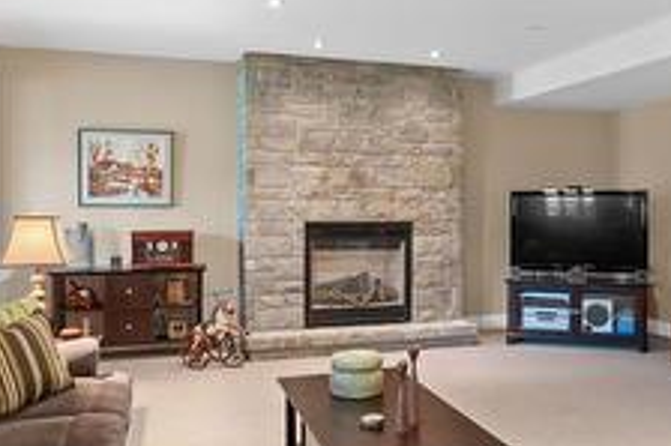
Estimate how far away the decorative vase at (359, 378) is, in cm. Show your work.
Edges: (328, 375), (384, 375)
Physical span ~ 25.3 cm
Span in the image = 384 - 328 = 56 px
Focal length ~ 700 px
Depth = focal length * physical span / span in the image = 700 * 25.3 / 56 = 316.2 cm
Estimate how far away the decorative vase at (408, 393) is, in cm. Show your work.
Edges: (410, 346), (409, 431)
Physical span ~ 33.9 cm
Span in the image = sqrt((410 - 409)**2 + (431 - 346)**2) = 85 px
Depth = focal length * physical span / span in the image = 700 * 33.9 / 85 = 279.2 cm
